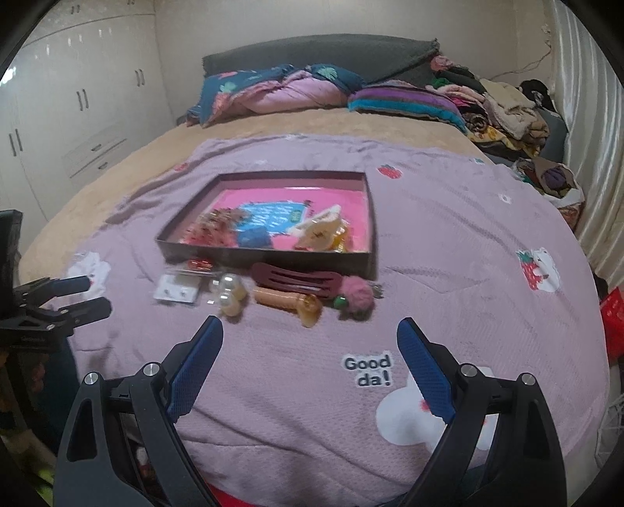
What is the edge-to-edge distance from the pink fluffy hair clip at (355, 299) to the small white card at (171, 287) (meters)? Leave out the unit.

0.168

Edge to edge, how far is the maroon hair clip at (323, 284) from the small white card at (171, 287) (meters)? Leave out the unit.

0.075

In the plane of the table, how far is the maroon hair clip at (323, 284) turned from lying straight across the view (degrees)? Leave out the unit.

12

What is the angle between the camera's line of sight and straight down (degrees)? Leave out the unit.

46

